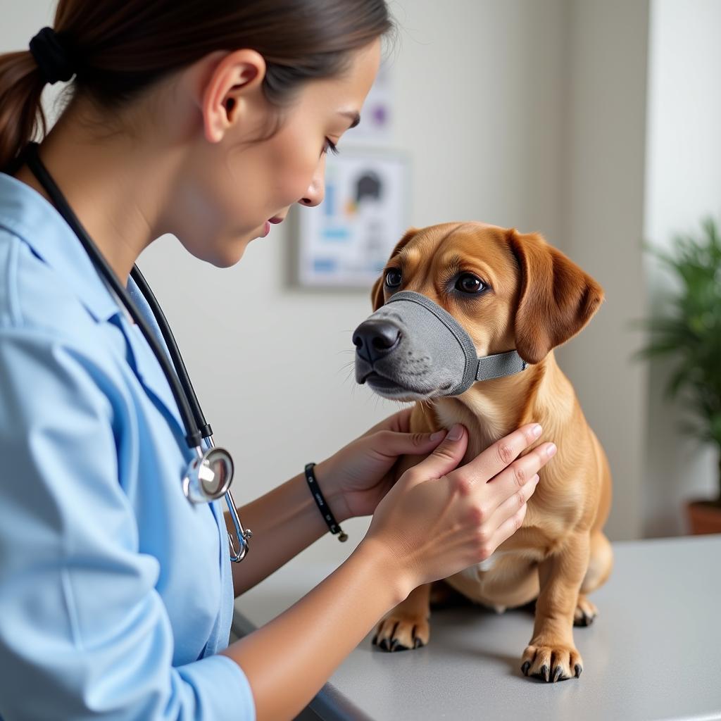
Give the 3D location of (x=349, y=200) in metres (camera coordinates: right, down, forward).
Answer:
(-0.05, -0.69, 3.44)

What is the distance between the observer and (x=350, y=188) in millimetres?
3432

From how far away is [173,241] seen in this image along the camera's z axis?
3.14 metres

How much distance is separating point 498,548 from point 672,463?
8.41 ft

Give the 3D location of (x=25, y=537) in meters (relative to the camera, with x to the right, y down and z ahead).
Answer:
(-0.25, 0.13, 0.60)

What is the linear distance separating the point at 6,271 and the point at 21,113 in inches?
9.5

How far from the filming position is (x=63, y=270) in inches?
28.0

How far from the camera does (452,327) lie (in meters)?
1.08

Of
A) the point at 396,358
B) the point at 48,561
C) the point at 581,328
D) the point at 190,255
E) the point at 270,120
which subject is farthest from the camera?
the point at 190,255

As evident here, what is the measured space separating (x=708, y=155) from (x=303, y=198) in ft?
10.0

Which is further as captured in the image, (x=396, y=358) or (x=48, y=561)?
(x=396, y=358)

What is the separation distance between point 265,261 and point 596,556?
7.61 ft

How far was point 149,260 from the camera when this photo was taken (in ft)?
10.2

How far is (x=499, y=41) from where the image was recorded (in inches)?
145

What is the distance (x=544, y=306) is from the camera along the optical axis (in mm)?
1161

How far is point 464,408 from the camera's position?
1.18m

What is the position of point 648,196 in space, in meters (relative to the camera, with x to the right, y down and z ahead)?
(1.21, -0.69, 3.35)

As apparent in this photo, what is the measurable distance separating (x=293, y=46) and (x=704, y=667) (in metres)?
0.91

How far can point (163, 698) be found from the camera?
2.17 feet

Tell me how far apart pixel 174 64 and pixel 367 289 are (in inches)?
109

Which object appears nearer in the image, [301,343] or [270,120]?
[270,120]

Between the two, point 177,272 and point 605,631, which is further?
point 177,272

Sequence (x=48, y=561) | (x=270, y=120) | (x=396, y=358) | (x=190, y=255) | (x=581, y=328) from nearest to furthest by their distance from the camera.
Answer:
(x=48, y=561) → (x=270, y=120) → (x=396, y=358) → (x=581, y=328) → (x=190, y=255)
